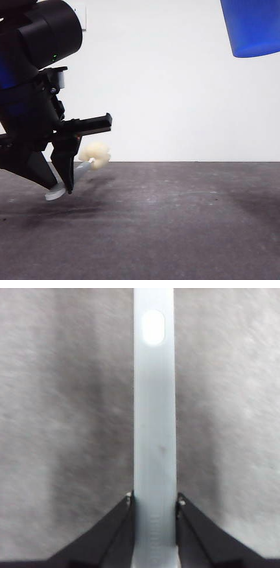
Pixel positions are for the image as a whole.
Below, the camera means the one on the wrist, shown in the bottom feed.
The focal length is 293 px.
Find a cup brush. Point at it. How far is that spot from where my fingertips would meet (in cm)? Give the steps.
Where the fingertips would meet: at (155, 503), depth ≈ 13.3 cm
Cup brush: at (155, 451), depth ≈ 11.8 cm
Ahead = object depth − fingertip depth = 11.8 − 13.3 = -1.5 cm
Right of the fingertips ≈ 0.0 cm
Down from the fingertips ≈ -2.4 cm
Total distance = √(ahead² + right² + down²) = √((-1.5)² + 0.0² + (-2.4)²) = 2.8 cm
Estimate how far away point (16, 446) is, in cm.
15.7
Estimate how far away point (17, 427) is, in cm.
15.9
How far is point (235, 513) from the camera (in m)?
0.170
